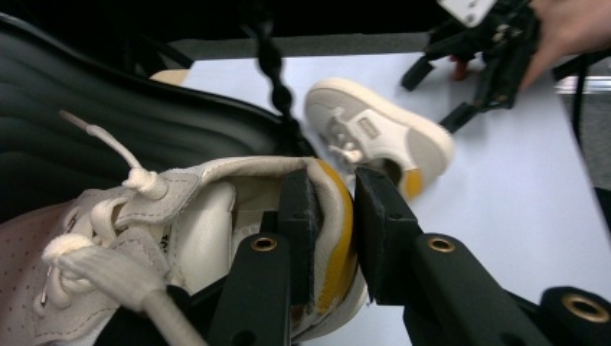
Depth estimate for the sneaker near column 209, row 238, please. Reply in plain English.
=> The distance between the camera and the sneaker near column 209, row 238 comes out to 9.9 centimeters.
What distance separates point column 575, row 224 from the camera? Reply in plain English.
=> From the viewpoint of this photo, point column 575, row 224 is 26.8 centimeters away.
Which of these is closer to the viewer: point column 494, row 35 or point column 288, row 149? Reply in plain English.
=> Of point column 494, row 35 and point column 288, row 149, the camera is closer to point column 288, row 149.
